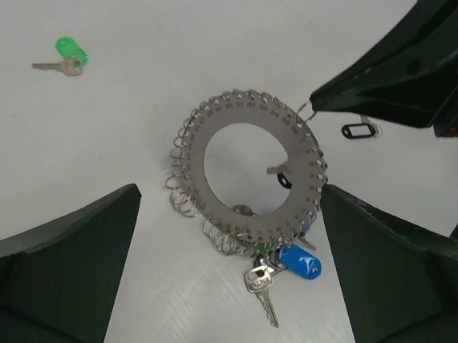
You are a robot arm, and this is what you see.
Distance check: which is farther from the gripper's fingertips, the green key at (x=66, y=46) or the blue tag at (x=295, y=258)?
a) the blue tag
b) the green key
b
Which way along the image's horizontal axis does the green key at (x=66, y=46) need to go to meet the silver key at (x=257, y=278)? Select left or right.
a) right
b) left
a
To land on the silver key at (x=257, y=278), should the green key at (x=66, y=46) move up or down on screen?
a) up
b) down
b
